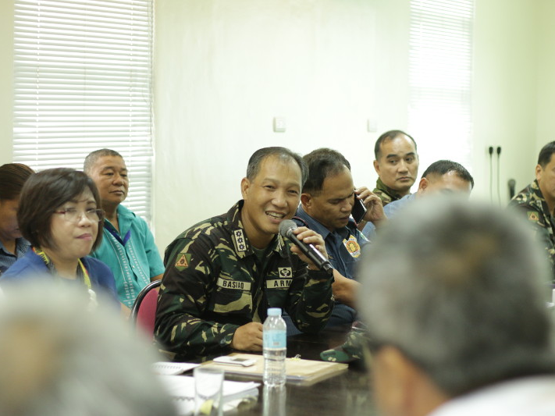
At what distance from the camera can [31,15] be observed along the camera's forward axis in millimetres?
8861

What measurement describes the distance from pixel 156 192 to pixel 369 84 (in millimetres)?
3584

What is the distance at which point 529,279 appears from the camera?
1.57m

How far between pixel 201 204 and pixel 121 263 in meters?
3.09

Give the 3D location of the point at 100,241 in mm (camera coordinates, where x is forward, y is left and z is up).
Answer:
(5516, 662, -125)

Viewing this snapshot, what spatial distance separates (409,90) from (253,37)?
10.4 feet

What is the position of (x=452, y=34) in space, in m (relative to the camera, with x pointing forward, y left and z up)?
(15.10, -1.79, 1.77)

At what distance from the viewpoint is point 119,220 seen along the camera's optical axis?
318 inches

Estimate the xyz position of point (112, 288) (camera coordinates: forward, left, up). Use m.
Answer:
(5.51, 0.62, -0.30)

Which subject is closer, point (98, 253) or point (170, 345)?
point (170, 345)

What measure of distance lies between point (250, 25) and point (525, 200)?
2698mm

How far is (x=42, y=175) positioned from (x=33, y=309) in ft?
13.8

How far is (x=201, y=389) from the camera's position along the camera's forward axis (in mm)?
3242

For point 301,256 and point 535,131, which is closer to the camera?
point 301,256

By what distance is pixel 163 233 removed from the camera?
1026 cm

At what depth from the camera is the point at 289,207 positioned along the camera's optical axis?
573 cm

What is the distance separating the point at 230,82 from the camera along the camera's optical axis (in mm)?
11007

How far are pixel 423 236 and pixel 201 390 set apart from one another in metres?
1.72

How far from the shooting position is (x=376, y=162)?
34.0ft

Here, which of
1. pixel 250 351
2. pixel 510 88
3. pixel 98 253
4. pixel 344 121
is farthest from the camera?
pixel 510 88

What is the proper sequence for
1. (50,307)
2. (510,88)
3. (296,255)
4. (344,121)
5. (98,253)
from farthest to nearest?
(510,88), (344,121), (98,253), (296,255), (50,307)

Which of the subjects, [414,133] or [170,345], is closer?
[170,345]

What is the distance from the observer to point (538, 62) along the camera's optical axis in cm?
1710
